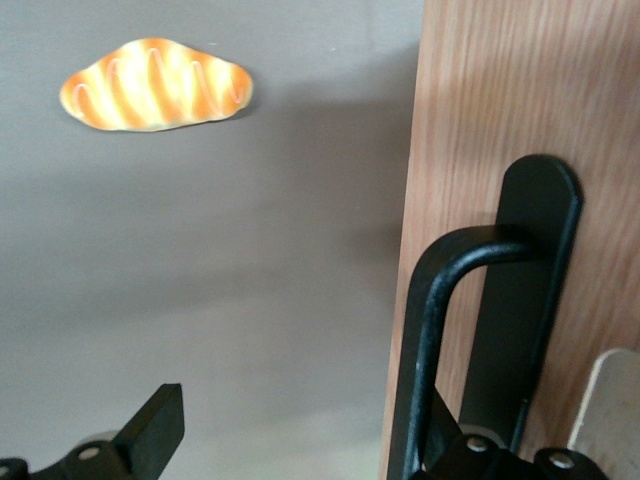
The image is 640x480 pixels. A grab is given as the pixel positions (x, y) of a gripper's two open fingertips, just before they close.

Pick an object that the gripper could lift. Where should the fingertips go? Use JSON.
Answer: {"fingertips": [[144, 24], [179, 141]]}

